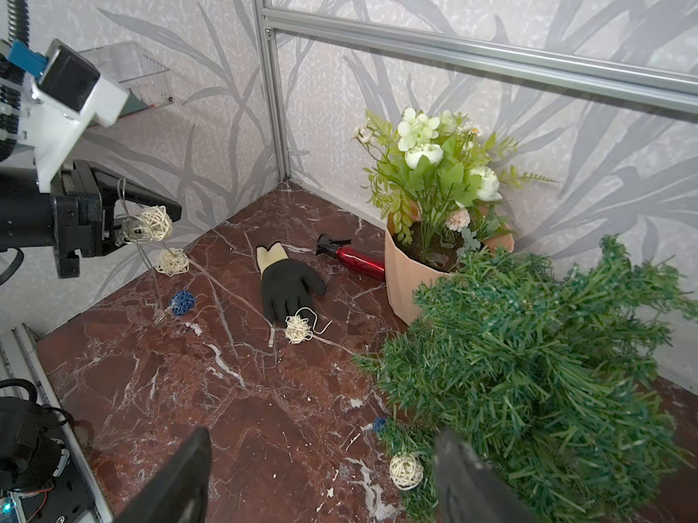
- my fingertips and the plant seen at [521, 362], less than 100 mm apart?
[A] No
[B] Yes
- A
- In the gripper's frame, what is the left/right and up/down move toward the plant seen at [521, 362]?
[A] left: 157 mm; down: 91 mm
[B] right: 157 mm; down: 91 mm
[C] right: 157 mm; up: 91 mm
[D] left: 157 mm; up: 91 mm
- B
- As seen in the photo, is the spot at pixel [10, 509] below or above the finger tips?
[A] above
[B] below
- B
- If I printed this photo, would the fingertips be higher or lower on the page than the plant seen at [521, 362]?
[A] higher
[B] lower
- B
